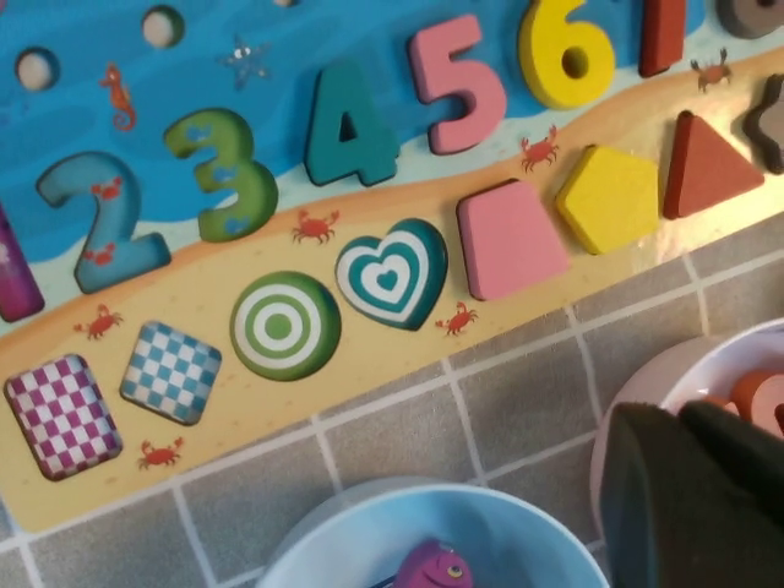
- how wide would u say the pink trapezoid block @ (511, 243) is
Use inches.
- 1.2 in
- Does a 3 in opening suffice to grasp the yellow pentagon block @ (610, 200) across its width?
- yes
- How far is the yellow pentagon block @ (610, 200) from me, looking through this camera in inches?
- 9.7 in
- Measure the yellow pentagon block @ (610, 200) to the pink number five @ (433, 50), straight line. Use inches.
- 3.0 in
